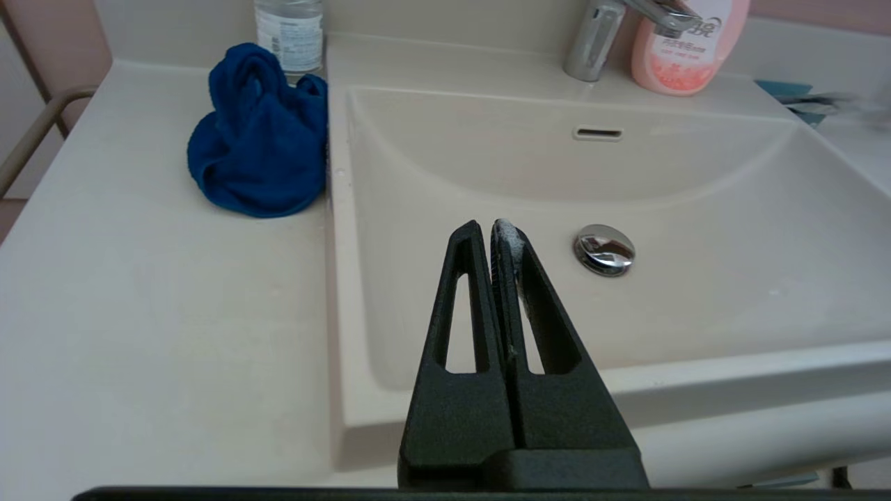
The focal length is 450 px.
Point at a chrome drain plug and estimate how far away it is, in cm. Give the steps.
Location: (605, 250)
Opposite edges: (577, 233), (630, 267)
Size in the image = sqrt((630 - 577)**2 + (267 - 233)**2) = 63 px
Actual size ~ 6.8 cm
Distance = focal length * actual size / size in the image = 450 * 6.8 / 63 = 48.6 cm
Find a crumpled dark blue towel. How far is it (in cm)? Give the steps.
Location: (261, 142)
Opposite edges: (241, 213), (284, 73)
Size in the image = sqrt((284 - 241)**2 + (213 - 73)**2) = 146 px
Actual size ~ 12.8 cm
Distance = focal length * actual size / size in the image = 450 * 12.8 / 146 = 39.5 cm
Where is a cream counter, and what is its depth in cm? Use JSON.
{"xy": [161, 292], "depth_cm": 31.3}
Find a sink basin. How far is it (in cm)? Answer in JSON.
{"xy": [696, 229], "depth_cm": 54.8}
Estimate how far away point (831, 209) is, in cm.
52.3
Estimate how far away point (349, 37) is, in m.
0.52
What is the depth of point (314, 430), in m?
0.27
